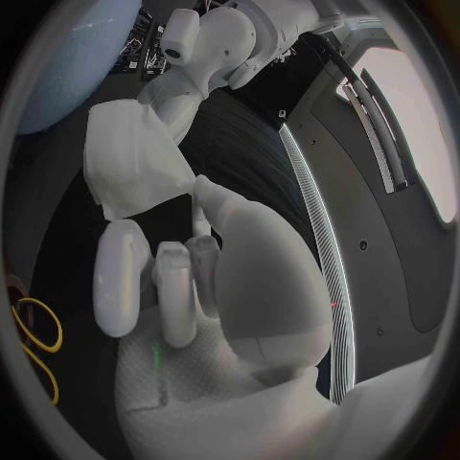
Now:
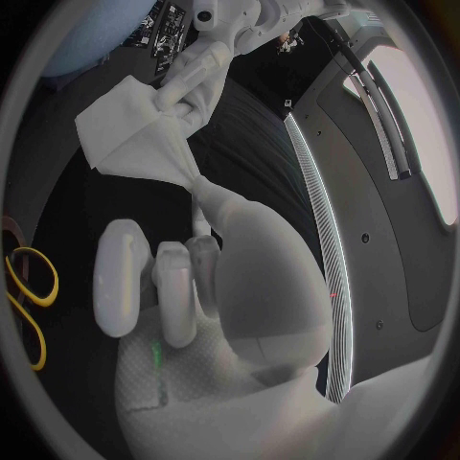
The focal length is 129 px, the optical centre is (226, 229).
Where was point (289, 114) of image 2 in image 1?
[284, 124]
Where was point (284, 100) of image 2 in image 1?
[278, 111]
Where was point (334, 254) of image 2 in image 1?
[333, 263]
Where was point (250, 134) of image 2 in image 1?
[245, 149]
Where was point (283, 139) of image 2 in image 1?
[278, 151]
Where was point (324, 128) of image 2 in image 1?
[318, 137]
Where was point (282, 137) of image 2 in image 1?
[277, 149]
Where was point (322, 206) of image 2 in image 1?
[319, 216]
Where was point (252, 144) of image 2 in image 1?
[247, 159]
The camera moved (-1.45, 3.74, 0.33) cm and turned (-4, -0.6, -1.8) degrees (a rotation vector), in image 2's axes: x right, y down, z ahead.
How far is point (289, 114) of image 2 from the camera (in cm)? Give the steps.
Same point in image 1: (284, 124)
Lens distortion: too large to triangulate
Depth by eye ≈ 222.6 cm
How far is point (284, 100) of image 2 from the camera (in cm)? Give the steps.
Same point in image 1: (278, 111)
Lens distortion: too large to triangulate
Depth by eye ≈ 207.6 cm
